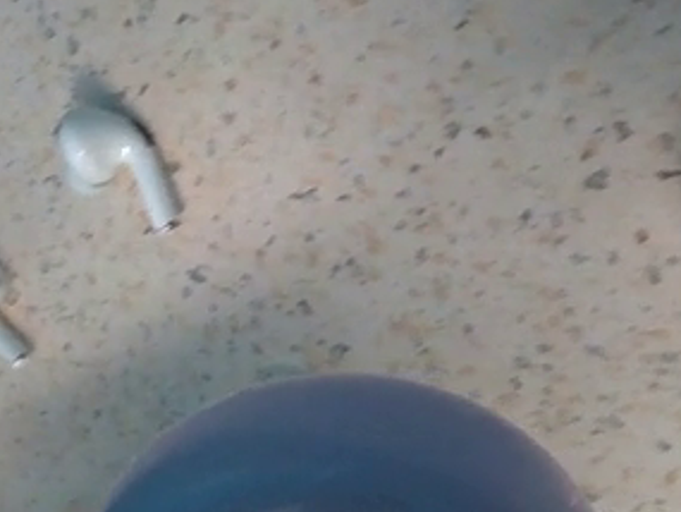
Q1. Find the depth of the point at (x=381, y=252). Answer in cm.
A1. 18.5 centimetres

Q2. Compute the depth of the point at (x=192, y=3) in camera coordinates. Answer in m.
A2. 0.184 metres

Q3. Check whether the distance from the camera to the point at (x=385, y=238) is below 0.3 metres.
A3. yep

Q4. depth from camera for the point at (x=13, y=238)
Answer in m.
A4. 0.246 metres

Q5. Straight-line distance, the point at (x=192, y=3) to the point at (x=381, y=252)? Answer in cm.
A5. 6.2 centimetres

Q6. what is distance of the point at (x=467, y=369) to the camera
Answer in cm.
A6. 18.5 centimetres

